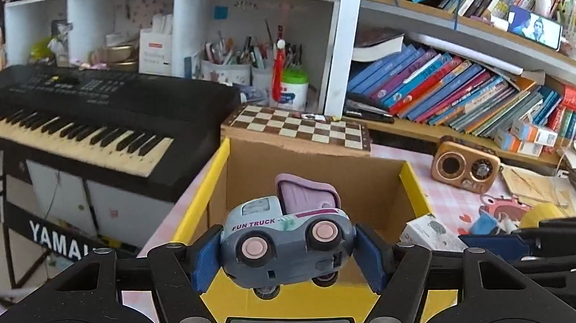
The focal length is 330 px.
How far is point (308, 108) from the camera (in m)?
0.851
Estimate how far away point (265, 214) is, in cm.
13.1
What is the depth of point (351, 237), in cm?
12.5
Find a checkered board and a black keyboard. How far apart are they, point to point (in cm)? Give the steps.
Checkered board: pixel (320, 129), depth ≈ 62.8 cm
Black keyboard: pixel (137, 133), depth ≈ 57.5 cm
Gap in the image plane ≈ 35.3 cm
Depth gap = 62.8 - 57.5 = 5.3 cm
Straight-line distance = √(gap in the image plane² + depth gap²) = √(35.3² + 5.3²) = 35.7 cm
